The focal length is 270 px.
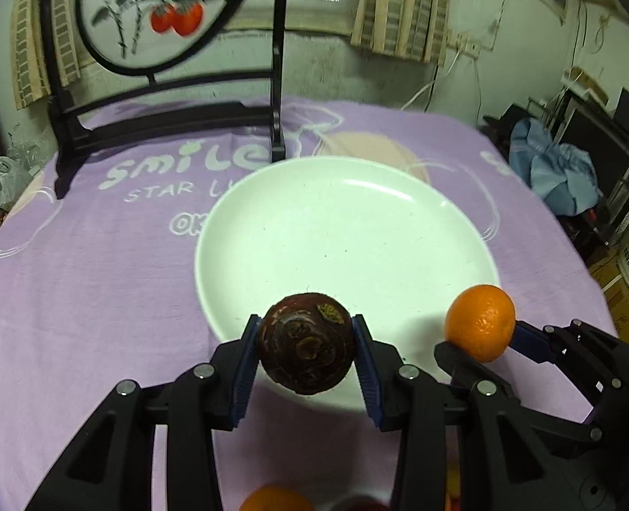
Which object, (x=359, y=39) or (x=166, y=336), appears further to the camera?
(x=359, y=39)

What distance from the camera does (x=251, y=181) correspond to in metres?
0.241

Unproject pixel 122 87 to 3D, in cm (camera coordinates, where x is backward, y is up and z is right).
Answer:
(-64.7, 61.8, -69.8)

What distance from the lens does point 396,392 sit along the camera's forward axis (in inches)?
2.82

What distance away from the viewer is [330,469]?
5.02 inches

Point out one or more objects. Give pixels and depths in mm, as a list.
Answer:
- dark mangosteen (306, 343): 95 mm

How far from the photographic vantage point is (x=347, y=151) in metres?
0.332

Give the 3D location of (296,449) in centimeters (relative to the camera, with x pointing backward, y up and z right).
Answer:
(-13.4, -12.0, -1.0)

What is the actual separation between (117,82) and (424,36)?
1075mm

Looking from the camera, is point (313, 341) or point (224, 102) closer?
point (313, 341)

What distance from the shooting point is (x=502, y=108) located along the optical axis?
912 millimetres

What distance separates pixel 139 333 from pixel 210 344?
0.060 meters

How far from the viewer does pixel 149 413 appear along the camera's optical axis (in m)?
0.060

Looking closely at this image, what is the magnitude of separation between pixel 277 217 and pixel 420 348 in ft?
0.549

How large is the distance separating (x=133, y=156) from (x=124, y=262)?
0.676 ft

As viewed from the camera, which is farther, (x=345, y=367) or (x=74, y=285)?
(x=74, y=285)

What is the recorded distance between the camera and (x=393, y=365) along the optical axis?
0.083 m

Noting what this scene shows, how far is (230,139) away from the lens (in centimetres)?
33.7
